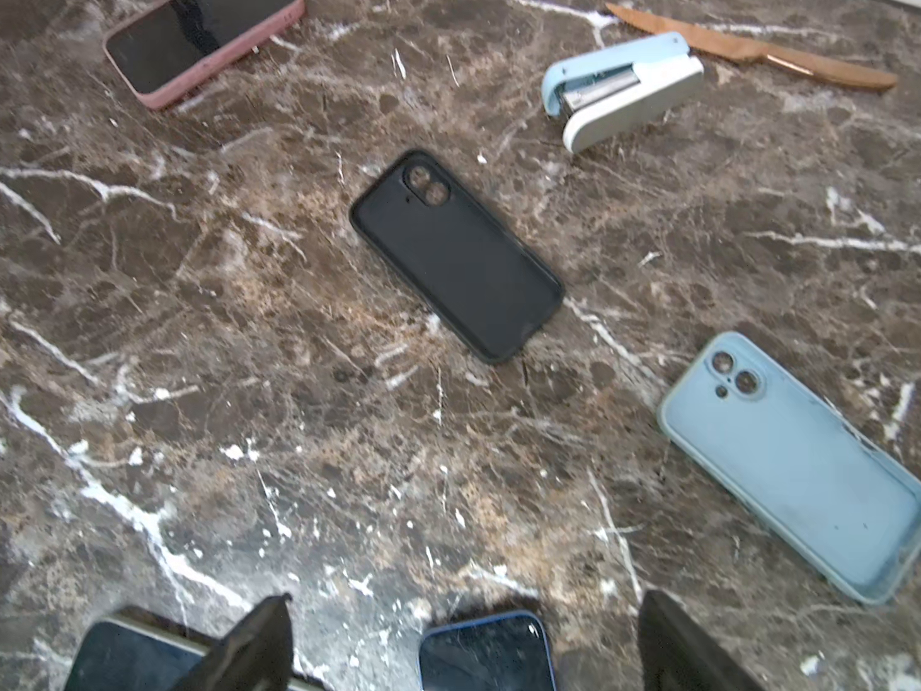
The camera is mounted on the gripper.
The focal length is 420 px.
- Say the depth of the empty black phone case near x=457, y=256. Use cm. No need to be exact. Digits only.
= 29
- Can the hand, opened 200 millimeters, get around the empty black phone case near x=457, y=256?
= Yep
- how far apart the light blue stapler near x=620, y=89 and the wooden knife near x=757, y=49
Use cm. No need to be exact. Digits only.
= 12
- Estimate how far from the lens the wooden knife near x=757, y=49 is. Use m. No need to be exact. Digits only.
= 0.31
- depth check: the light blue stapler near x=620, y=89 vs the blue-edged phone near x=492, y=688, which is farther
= light blue stapler
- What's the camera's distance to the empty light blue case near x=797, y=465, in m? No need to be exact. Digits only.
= 0.25
